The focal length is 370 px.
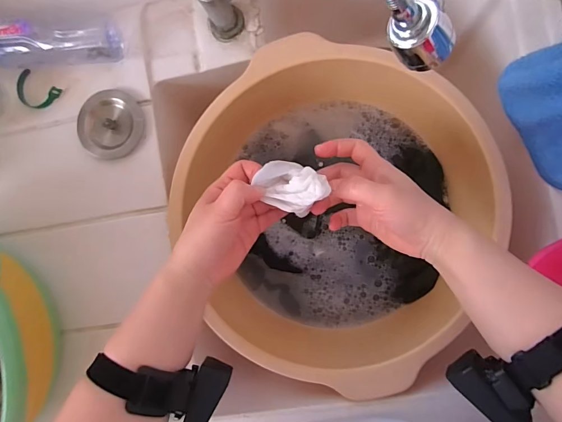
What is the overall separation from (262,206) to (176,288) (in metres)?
0.121

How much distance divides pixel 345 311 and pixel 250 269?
0.148 meters

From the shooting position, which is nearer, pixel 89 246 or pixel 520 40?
pixel 520 40

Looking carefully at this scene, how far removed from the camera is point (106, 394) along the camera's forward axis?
306 millimetres

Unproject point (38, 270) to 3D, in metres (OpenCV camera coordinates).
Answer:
(-0.315, 0.077, 0.487)

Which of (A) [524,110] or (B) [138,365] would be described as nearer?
(B) [138,365]

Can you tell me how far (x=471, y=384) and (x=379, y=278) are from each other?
0.220 meters

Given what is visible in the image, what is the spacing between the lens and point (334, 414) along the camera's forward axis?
1.399 feet

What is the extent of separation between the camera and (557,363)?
263 millimetres

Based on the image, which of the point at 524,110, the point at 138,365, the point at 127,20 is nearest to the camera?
the point at 138,365

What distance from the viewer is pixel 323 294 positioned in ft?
1.759

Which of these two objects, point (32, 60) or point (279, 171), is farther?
point (32, 60)

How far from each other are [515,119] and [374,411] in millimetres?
353

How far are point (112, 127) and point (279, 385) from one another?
1.249ft

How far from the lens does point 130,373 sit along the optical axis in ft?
1.013

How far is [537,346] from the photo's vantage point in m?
0.272

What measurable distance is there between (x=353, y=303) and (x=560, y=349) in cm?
28.7

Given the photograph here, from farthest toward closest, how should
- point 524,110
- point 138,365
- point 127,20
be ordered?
point 127,20 → point 524,110 → point 138,365

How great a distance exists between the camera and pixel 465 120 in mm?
410

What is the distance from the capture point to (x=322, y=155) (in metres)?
0.378

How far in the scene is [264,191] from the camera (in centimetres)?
34.8

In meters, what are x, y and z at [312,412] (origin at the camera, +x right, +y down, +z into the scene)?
(0.037, 0.234, 0.434)

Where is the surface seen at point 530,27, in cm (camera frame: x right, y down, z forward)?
(26.9, -19.8, 40.2)
